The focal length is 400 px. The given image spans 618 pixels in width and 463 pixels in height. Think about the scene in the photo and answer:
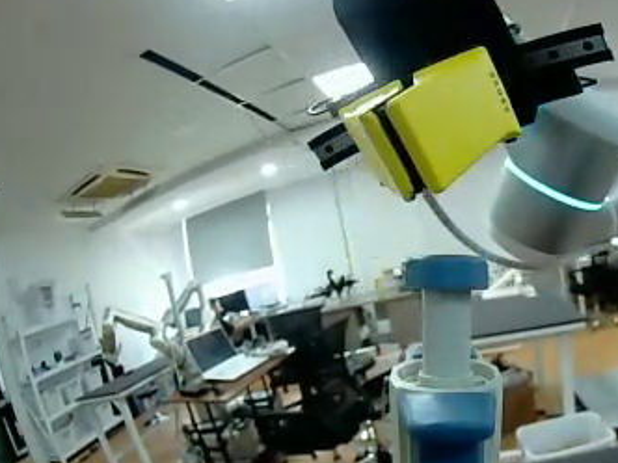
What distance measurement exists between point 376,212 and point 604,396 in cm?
387.6

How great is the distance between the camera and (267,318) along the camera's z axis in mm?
4898

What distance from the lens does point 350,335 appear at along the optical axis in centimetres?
403.3

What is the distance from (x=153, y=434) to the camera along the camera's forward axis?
3611 mm

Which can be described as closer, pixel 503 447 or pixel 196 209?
pixel 503 447

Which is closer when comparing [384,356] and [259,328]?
[384,356]

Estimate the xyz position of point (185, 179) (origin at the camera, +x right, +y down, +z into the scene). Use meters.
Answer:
(-1.467, -0.658, 4.475)

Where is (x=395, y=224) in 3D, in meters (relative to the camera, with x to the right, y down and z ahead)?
(1.142, -0.103, 5.208)

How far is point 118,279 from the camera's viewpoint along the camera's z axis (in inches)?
203.89

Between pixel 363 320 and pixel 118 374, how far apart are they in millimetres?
3230

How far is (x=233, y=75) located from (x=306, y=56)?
0.504 metres

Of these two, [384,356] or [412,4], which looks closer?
[412,4]

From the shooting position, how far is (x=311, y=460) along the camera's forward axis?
2.290 meters

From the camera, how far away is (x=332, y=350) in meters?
2.072

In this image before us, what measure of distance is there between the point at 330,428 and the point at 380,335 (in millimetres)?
2467

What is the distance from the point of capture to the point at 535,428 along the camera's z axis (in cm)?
141.2

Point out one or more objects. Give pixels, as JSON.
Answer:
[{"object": "pipette", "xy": [442, 430]}]

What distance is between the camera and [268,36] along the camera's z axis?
223.8 centimetres
